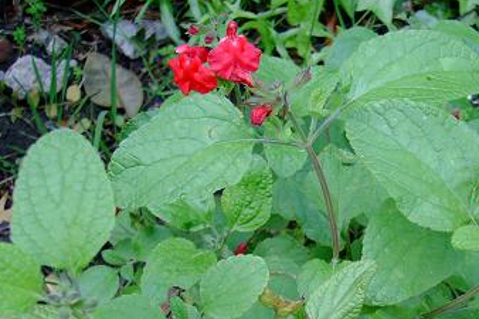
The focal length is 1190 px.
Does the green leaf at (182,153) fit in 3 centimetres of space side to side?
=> Nope.
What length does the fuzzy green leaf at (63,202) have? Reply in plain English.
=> Roughly 6.4 centimetres at its longest.
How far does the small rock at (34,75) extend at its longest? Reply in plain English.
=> My estimate is 6.8 centimetres.
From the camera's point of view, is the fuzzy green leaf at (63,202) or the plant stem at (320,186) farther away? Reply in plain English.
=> the plant stem
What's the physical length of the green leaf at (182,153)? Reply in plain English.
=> It comes to about 7.9 centimetres.
